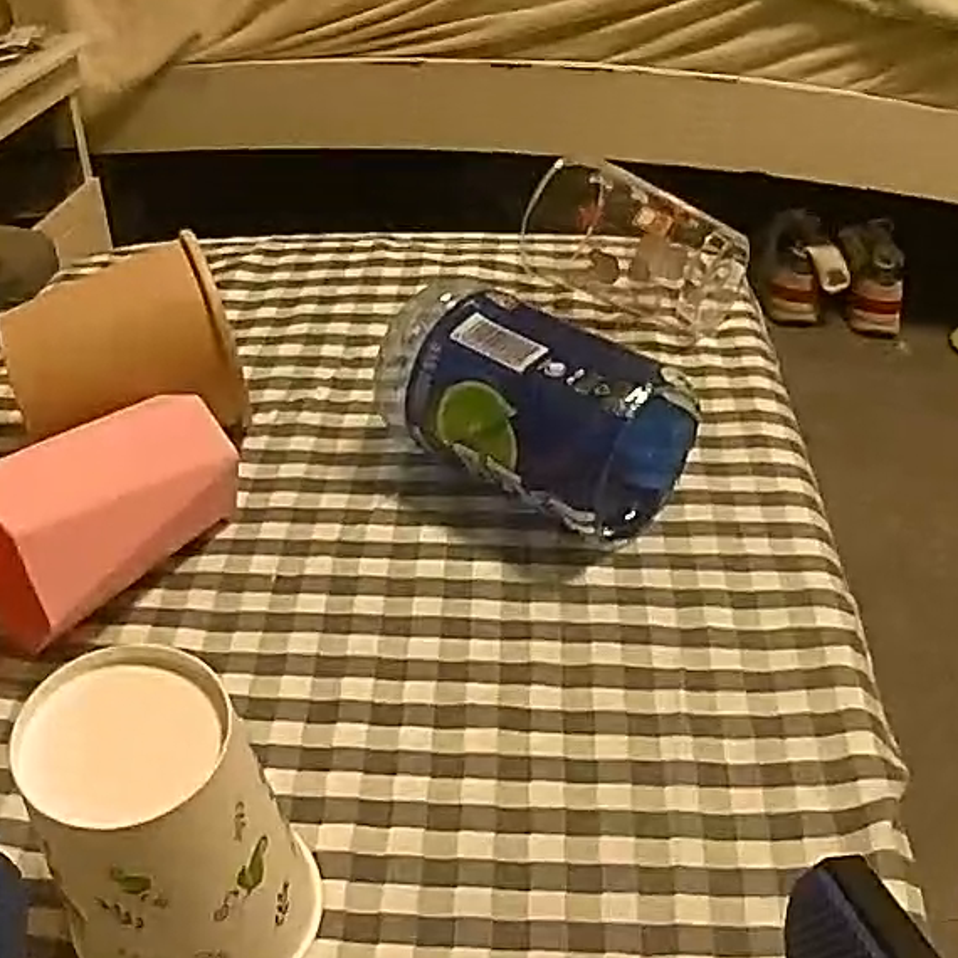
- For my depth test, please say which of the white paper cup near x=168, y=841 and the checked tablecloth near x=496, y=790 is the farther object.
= checked tablecloth
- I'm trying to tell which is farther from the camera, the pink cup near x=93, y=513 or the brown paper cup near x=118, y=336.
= brown paper cup
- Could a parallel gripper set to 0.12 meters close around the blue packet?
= Yep
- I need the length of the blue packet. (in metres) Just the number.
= 0.116
